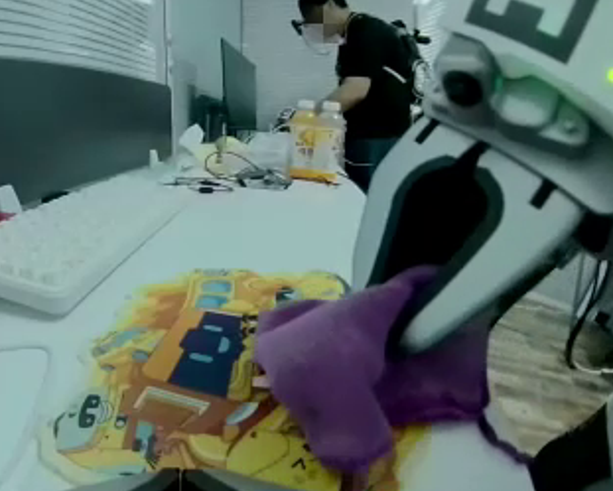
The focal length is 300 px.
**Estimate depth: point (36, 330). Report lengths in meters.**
0.13 meters

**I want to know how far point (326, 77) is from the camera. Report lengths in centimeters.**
213 centimeters

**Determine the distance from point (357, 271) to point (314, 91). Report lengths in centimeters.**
225 centimeters

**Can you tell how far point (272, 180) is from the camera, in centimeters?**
70 centimeters

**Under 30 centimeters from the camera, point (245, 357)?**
yes

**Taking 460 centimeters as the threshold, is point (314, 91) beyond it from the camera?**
no

